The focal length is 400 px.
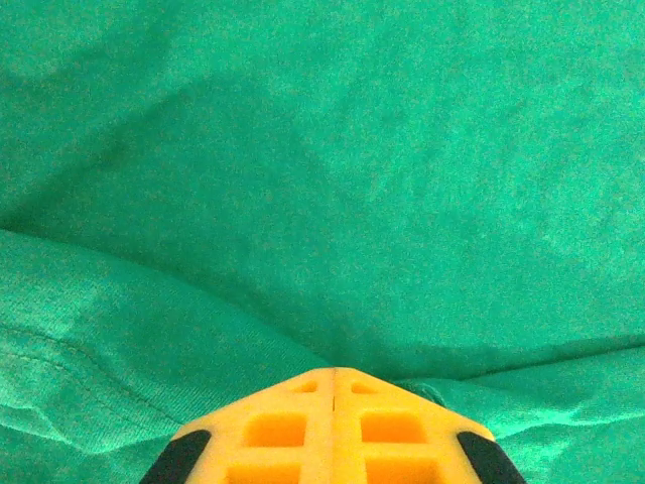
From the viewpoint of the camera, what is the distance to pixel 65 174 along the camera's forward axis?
10.9cm

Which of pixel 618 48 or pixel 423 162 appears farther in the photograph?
pixel 618 48

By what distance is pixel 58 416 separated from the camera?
0.335 ft

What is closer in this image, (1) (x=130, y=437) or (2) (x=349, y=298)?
(1) (x=130, y=437)

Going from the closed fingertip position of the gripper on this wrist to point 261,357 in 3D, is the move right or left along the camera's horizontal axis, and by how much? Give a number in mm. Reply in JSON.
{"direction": "left", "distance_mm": 21}

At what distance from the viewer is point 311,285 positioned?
0.135 meters

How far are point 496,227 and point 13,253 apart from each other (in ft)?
0.532

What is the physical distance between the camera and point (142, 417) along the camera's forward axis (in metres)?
0.108

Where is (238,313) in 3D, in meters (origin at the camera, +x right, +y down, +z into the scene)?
(-0.028, 0.022, 0.123)

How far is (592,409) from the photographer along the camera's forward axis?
16.5cm

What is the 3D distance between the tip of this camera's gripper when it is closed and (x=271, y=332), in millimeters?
38

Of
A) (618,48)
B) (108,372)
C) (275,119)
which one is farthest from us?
(618,48)

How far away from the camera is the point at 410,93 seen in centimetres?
14.4

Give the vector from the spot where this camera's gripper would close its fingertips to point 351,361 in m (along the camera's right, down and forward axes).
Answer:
(0.007, 0.008, 0.050)

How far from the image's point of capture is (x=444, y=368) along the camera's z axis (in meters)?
0.157

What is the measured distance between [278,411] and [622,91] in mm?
206

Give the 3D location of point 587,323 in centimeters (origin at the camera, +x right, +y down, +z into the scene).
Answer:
(12.1, 3.8, 18.2)

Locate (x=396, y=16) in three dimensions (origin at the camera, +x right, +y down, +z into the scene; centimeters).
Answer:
(2.5, -8.0, 14.0)

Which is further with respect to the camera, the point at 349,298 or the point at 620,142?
the point at 620,142

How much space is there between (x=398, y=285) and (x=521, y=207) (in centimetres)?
6.5

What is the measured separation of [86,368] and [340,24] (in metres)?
0.130

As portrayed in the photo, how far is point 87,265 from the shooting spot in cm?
10.6

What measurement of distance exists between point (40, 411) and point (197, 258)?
0.182 feet

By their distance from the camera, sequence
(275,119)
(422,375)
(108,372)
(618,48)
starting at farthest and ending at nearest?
(618,48)
(422,375)
(275,119)
(108,372)

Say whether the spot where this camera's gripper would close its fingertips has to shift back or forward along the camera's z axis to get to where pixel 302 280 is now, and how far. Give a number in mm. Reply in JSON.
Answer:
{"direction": "forward", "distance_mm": 41}

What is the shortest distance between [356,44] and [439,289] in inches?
3.72

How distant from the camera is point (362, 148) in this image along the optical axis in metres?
0.139
